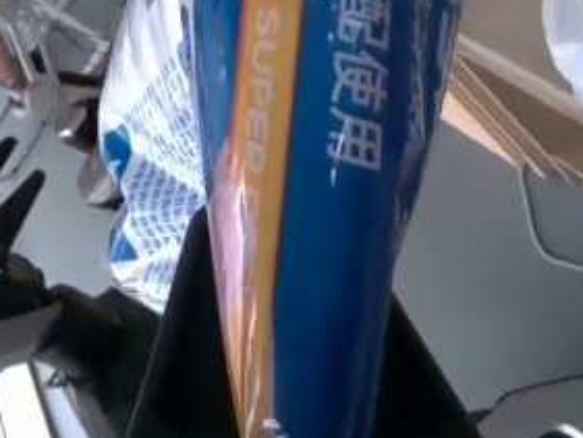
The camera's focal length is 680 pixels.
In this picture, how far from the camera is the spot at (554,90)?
594 millimeters
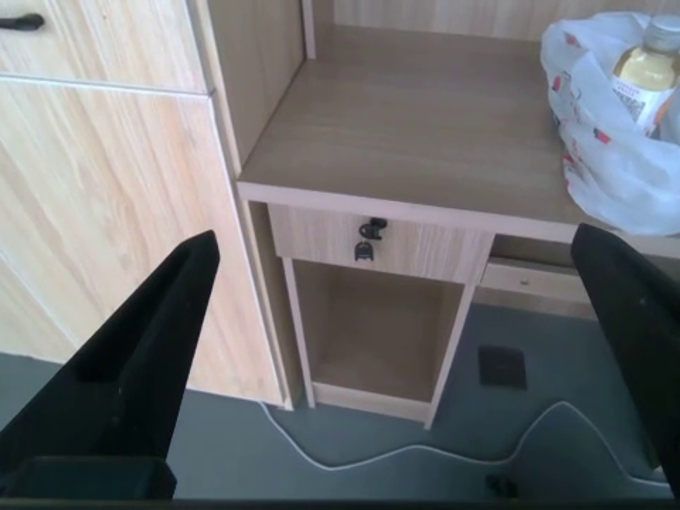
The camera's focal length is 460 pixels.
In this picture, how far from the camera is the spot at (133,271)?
729 millimeters
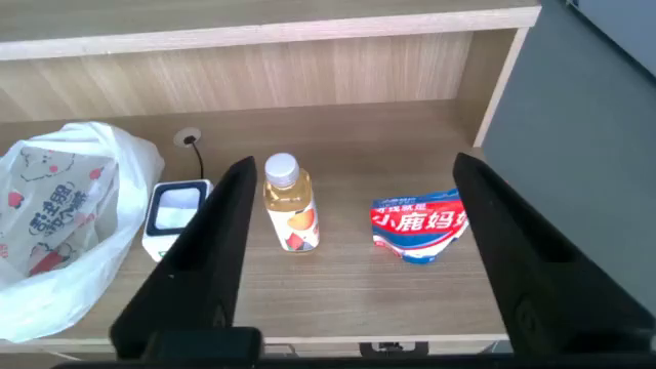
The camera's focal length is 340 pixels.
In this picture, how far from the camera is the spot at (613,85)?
1743 millimeters
